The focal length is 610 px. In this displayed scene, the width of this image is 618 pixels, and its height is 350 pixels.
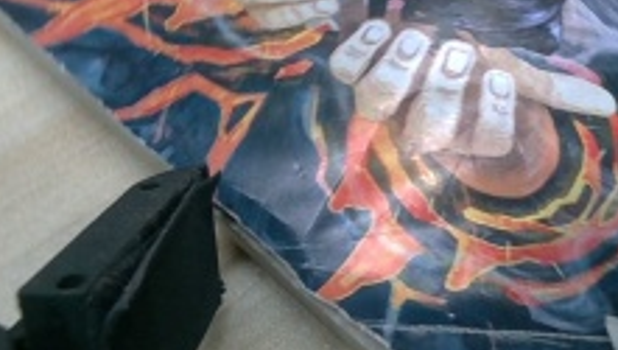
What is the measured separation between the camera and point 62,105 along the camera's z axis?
12.5 cm

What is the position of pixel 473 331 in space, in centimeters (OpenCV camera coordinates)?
(2.4, 2.3, 8.8)

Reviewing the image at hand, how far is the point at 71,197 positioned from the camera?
0.118 meters

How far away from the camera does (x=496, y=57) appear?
10.5 centimetres

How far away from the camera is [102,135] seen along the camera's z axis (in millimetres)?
116

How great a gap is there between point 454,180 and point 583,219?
0.022m

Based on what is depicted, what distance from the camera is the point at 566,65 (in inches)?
4.12

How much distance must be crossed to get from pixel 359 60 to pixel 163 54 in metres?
0.034

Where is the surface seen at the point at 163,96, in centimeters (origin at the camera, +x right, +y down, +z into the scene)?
(-2.4, -1.3, 10.5)

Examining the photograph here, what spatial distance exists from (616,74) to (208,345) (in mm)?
87

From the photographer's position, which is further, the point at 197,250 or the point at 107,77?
the point at 107,77

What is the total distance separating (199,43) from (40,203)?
4.2 centimetres

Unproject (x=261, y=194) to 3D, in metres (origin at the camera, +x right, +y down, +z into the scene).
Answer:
(-0.007, 0.003, 0.098)

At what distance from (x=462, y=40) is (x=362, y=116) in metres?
0.025

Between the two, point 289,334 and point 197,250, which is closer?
point 197,250

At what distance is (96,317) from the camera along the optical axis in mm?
65

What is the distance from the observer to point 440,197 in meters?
0.096

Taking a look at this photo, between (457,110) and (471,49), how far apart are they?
0.54 inches

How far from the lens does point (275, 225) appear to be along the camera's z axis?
96 millimetres

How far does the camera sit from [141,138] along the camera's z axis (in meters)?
0.102
